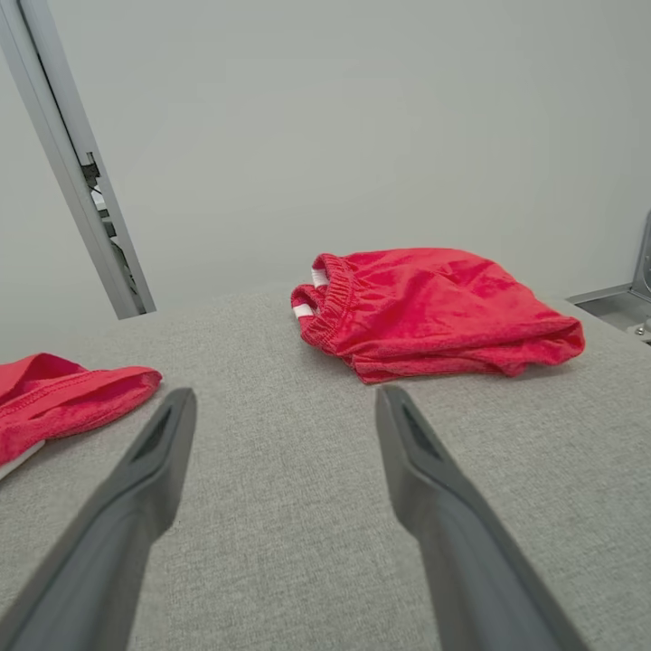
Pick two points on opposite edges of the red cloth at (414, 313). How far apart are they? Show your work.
Actual size ≈ 16.4 cm
Opposite edges: (298, 320), (548, 307)
Size in pixels = √((548 - 298)² + (320 - 307)²) = 250 px
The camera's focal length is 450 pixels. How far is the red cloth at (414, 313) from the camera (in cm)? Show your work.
Depth = focal length × actual size / size in pixels = 450 × 16.4 / 250 = 29.5 cm
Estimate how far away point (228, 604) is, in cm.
18.3
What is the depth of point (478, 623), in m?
0.056
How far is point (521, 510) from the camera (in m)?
0.197
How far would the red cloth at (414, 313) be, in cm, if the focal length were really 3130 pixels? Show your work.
Depth = focal length × actual size / size in pixels = 3130 × 16.4 / 250 = 205.3 cm
